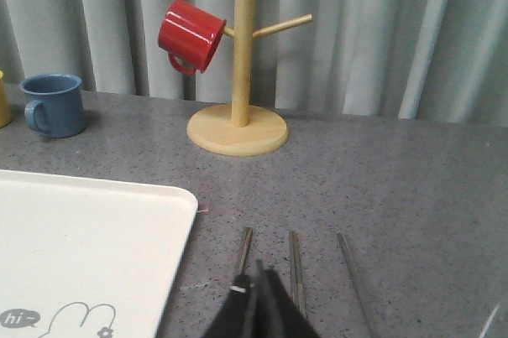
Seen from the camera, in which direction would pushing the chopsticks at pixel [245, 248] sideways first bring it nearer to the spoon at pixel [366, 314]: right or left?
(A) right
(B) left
A
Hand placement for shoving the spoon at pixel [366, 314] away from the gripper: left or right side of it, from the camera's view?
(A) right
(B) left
B
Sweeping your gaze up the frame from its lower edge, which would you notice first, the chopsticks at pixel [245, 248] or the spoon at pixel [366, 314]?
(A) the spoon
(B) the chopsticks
A
